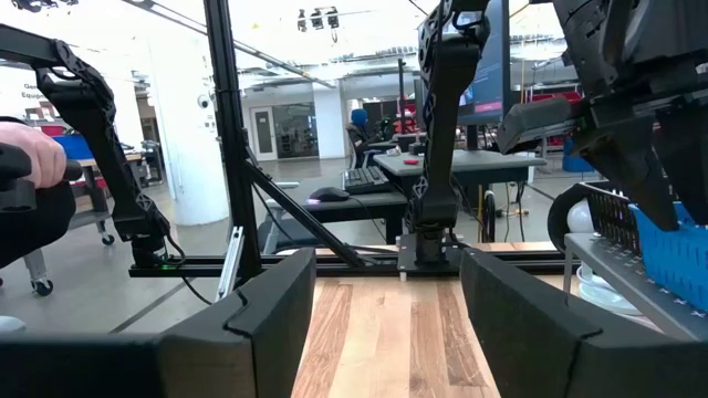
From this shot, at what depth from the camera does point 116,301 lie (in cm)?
252.6

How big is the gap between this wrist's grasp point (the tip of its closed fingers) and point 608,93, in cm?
21.6

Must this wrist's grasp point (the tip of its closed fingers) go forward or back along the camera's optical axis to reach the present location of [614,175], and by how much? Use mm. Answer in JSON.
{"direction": "forward", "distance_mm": 136}

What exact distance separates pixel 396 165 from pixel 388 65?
14.280 feet

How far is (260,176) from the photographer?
68.7cm

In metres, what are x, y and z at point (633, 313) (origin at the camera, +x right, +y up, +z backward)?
(0.394, -0.160, -0.501)

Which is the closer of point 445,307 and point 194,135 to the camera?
point 445,307

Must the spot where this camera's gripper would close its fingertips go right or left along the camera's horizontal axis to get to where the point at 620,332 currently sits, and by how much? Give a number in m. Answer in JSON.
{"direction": "right", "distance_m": 0.033}

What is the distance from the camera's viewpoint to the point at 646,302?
24.6cm

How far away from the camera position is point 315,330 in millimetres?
523

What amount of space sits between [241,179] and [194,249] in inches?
116.32

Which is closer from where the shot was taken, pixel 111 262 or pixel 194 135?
pixel 111 262

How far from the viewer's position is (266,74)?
197.10 inches

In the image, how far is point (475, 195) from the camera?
1647mm

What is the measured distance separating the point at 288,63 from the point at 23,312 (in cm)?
392.0

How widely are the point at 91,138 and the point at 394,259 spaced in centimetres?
59.5

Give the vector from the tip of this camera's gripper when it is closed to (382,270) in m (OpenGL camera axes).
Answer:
(0.043, -0.116, -0.579)

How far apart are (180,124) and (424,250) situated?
3712mm

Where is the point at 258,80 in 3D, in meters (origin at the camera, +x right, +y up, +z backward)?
(-1.340, 1.678, -5.006)

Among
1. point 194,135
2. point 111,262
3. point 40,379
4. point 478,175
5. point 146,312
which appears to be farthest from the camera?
point 194,135

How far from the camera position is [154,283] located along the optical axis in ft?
9.22

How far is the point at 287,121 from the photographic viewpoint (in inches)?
200.09

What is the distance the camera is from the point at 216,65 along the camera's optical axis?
646 mm

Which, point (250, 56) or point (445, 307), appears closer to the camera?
point (445, 307)

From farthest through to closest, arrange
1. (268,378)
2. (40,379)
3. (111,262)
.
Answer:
(111,262) > (268,378) > (40,379)

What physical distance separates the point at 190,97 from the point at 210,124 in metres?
0.33

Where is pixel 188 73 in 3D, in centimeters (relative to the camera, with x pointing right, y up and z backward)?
(-169.6, 129.7, -365.5)
